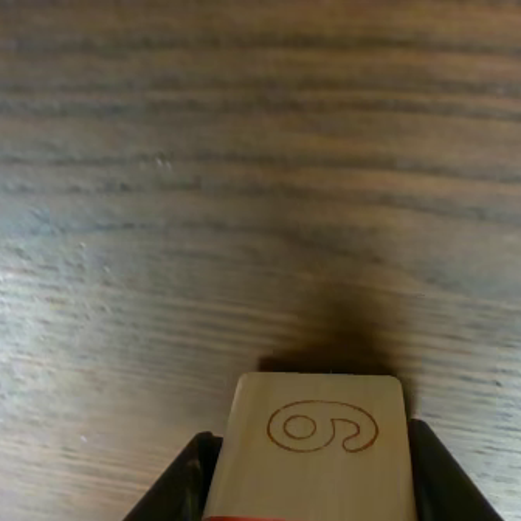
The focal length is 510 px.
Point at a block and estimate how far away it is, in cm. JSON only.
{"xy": [309, 495], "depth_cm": 7.3}
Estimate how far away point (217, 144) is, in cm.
7.9
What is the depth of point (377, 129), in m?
0.074
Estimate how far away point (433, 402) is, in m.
0.095
